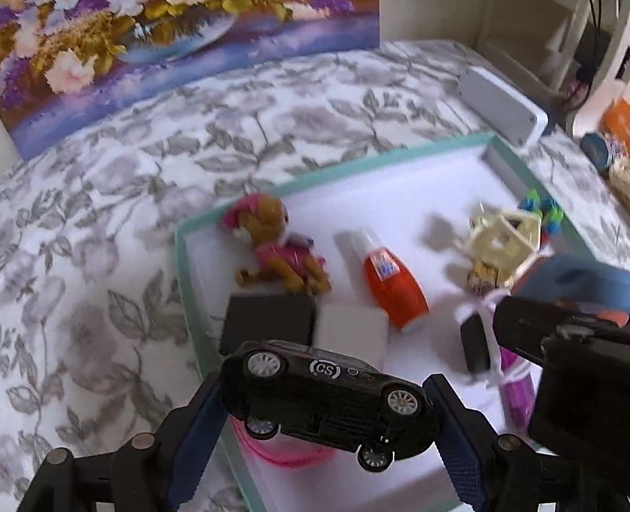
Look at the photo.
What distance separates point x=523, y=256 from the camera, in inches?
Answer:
7.1 inches
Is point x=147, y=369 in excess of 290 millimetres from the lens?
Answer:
nope
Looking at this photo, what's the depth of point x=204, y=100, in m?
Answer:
0.352 metres
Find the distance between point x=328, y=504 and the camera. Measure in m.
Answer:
0.146 metres
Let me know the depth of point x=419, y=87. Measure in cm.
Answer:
35.1 centimetres
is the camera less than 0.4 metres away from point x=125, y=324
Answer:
yep
